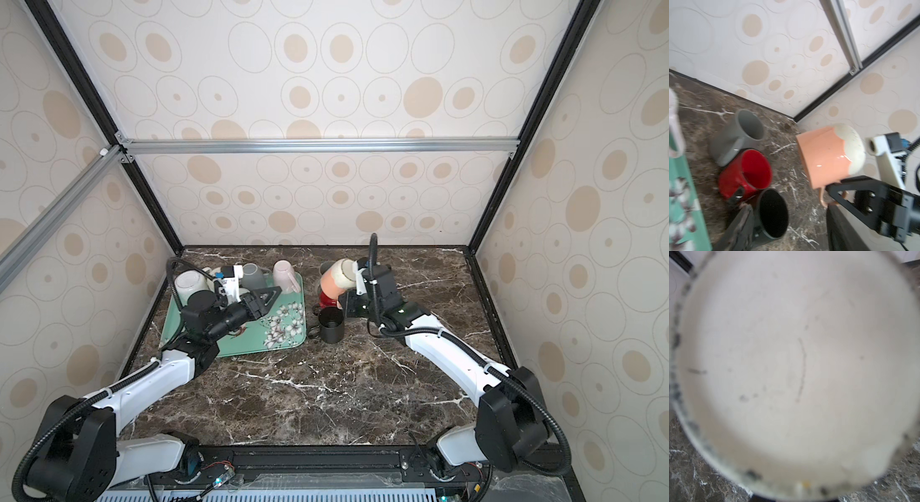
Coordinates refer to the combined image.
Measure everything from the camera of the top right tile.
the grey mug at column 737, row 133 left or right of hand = left
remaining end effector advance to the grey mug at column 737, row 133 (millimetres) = 201
